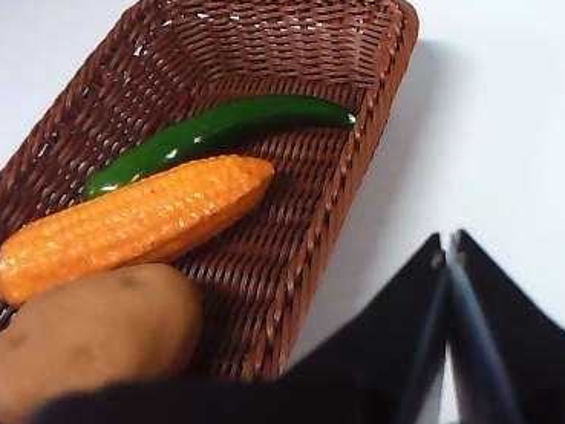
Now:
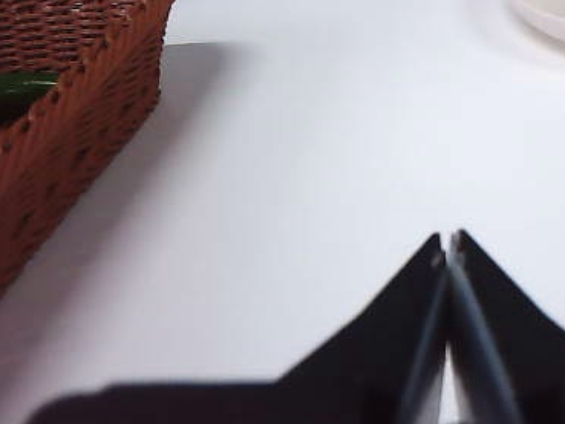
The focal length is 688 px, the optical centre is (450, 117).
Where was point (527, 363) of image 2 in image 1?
on the gripper
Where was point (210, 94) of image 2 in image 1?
[431, 109]
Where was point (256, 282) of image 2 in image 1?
hidden
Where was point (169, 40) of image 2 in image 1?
hidden
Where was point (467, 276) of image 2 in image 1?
on the gripper
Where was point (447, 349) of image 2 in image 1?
on the gripper
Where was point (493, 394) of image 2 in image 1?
on the gripper
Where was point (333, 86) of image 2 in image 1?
[544, 119]
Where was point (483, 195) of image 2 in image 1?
out of view
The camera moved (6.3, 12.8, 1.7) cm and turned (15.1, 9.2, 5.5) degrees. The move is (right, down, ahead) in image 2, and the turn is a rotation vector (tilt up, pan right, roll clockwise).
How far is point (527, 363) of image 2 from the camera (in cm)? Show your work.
In image 1: it moves with the camera, so can't triangulate
Depth by eye ≈ 8.3 cm
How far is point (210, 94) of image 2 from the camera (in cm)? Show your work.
In image 1: (431, 109)
Lens distortion: small
Corrected for the turn = (431, 109) rotated by (-15.1, -9.2, -5.5) degrees = (324, 303)
Parallax in y = 303 - 94 = 209 px
Pixels from centre = 303 - 117 = 186 px
Depth = (focal length × move down - pixels from centre × move ahead) / parallax = (688 × 12.8 - 186 × 1.7) / 209 = (8806.4 - 316.2) / 209 = 8490.2 / 209 = 40.6 cm
